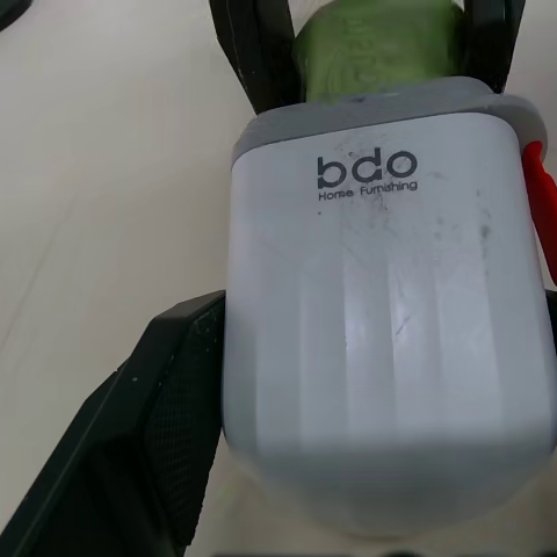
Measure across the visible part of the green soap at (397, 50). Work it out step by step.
True span ≈ 4.1 cm
Edges: (296, 50), (458, 50)
Span in the image = 458 − 296 = 162 px
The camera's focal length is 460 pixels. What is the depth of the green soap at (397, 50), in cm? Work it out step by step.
Distance from the camera = focal length × true span ÷ span in the image = 460 × 4.1 ÷ 162 = 11.6 cm
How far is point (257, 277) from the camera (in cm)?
8.3
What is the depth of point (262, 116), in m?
0.097
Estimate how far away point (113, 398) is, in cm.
6.2
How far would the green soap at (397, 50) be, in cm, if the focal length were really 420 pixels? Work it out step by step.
Distance from the camera = focal length × true span ÷ span in the image = 420 × 4.1 ÷ 162 = 10.6 cm
